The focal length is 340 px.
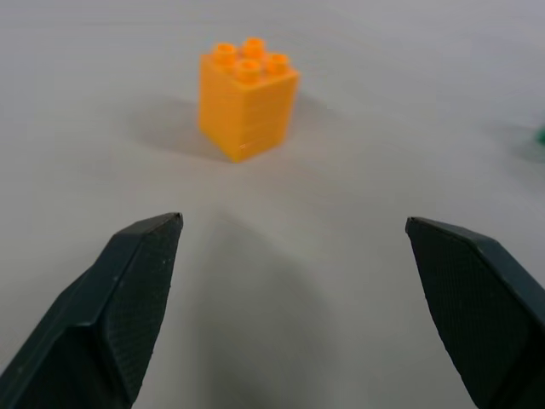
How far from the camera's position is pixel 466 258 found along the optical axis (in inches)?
2.85

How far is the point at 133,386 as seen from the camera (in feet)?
0.216

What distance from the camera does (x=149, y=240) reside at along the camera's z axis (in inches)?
2.89

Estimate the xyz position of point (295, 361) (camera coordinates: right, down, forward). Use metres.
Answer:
(0.006, 0.042, 0.090)

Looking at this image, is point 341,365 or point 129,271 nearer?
point 129,271

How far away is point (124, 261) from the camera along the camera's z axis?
0.212 ft

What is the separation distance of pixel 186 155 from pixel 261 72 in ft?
0.163

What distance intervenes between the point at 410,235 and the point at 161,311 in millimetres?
71

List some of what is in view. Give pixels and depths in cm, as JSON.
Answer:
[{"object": "orange-yellow cube", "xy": [247, 99], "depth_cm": 14.1}]

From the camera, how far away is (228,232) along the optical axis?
0.408 ft

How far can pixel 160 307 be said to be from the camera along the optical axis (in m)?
0.079

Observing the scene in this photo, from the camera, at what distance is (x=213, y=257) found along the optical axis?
4.48 inches

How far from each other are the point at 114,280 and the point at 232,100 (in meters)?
0.103

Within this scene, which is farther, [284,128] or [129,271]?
[284,128]

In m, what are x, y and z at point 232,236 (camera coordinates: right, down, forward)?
(-0.015, 0.011, 0.123)

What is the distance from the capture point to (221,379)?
0.080 metres

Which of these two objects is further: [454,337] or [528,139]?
[528,139]

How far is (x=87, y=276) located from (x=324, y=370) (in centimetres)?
6.3
